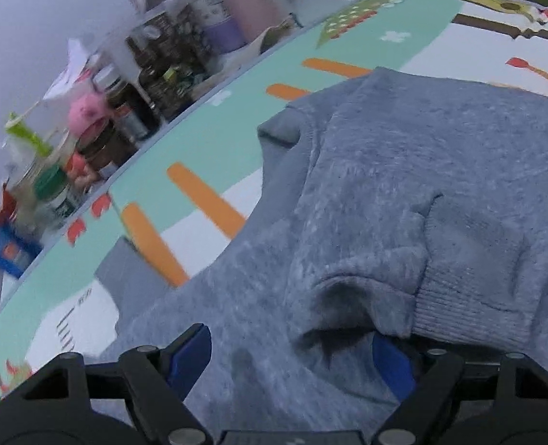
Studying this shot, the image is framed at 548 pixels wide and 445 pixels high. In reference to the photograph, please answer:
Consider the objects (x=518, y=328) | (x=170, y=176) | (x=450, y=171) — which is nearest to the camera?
(x=518, y=328)

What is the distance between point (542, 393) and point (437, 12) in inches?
18.92

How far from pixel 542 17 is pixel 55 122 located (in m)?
0.692

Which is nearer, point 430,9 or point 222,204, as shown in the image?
point 222,204

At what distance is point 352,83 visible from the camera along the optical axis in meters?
0.304

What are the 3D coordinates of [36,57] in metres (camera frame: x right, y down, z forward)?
(-0.658, -0.463, 0.756)

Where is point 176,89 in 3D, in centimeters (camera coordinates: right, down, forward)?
(-12.8, -17.5, 43.7)

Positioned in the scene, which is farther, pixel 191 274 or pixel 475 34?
pixel 475 34

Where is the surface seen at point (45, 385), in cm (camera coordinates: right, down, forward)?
(-5.9, 4.0, 7.1)

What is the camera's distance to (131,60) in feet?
1.425

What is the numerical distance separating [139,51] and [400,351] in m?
0.443

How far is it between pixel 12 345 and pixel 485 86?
0.553 meters

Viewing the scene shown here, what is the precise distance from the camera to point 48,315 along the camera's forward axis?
1.074ft

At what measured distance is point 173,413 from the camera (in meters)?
0.064

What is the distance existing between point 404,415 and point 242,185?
0.264 metres

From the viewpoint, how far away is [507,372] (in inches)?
2.77

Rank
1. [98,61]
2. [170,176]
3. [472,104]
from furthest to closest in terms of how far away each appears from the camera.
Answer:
1. [98,61]
2. [170,176]
3. [472,104]

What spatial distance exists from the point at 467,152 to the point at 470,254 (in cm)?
9.1

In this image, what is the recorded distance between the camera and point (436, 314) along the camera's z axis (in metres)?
0.131

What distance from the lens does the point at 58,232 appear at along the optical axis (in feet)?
1.349

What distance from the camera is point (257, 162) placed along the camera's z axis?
12.61 inches

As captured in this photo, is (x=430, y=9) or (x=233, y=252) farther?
(x=430, y=9)

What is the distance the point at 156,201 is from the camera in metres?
0.352
